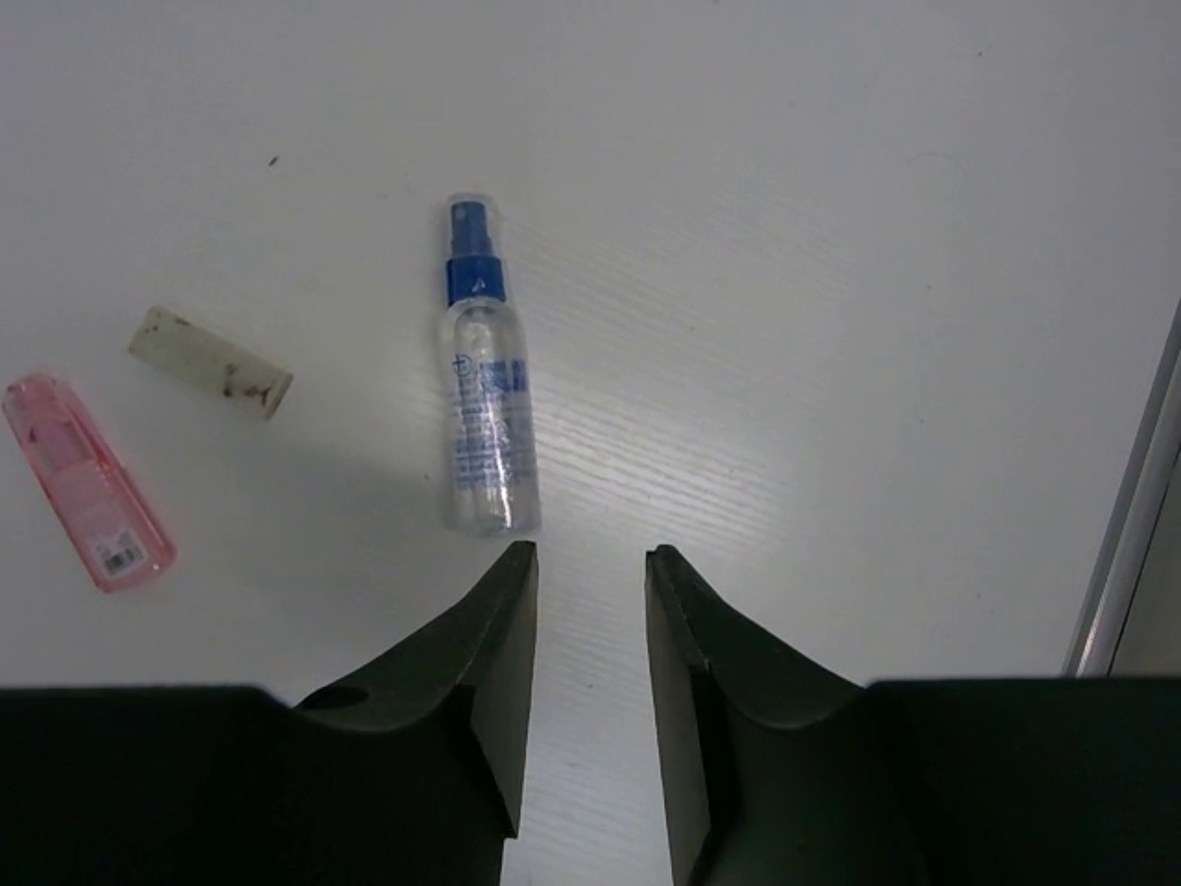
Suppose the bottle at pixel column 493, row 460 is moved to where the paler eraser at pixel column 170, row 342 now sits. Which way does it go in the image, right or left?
left
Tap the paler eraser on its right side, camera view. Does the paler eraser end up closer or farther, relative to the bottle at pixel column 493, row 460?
farther
